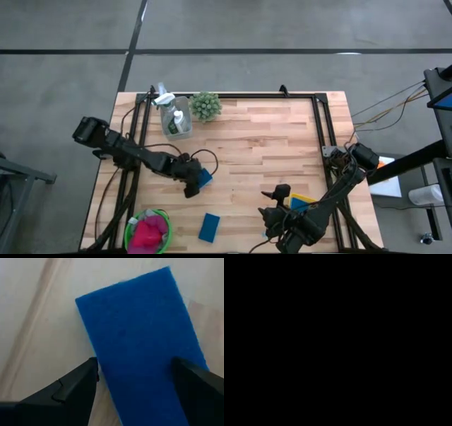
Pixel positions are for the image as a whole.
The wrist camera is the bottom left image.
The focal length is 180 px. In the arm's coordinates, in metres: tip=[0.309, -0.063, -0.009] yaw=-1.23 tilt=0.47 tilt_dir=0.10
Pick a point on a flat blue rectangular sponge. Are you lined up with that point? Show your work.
Flat blue rectangular sponge: pixel (141, 345)
Spot straight below the gripper: (136, 364)
Gap right in the image ≈ 0.003 m
Gap up in the image ≈ 0.012 m
Image right, in the arm's axes = (cos(yaw), sin(yaw)) = (cos(-1.23), sin(-1.23)) = (0.334, -0.942)
Image up, in the arm's axes = (-sin(yaw), cos(yaw)) = (0.942, 0.334)
Move = gap right × image right + gap up × image up = 0.003 × (0.334, -0.942) + 0.012 × (0.942, 0.334) = (0.012, 0.001) m
Target = tip + move = (0.309, -0.063) + (0.012, 0.001) = (0.321, -0.062) m
Length of the move = √(0.012² + 0.001²) = 0.012 m
Lined up (within 0.02 m)? 0.012 < 0.02, so yes
